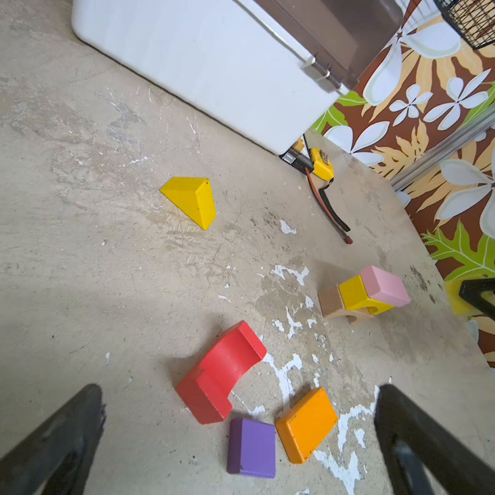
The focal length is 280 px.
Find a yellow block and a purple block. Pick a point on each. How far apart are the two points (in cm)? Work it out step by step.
Yellow block: pixel (187, 191), depth ≈ 25.9 cm
Purple block: pixel (251, 449), depth ≈ 18.6 cm
Gap in the image plane ≈ 18.3 cm
Depth gap = 25.9 - 18.6 = 7.3 cm
Distance = √(gap in the image plane² + depth gap²) = √(18.3² + 7.3²) = 19.7 cm
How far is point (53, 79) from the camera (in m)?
0.26
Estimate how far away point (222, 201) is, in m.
0.32
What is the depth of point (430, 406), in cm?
37.2
